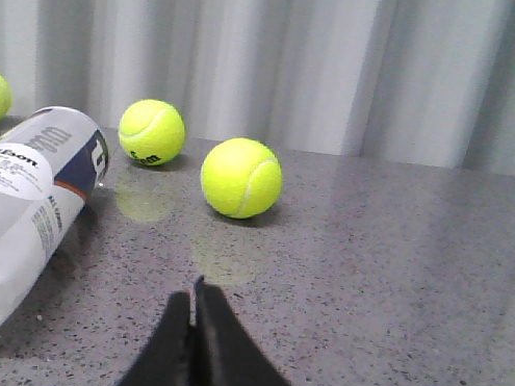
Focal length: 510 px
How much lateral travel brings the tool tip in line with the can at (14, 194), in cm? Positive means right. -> -9.2
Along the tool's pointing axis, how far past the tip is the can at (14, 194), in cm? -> 14.4
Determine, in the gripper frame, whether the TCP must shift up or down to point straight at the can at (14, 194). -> down
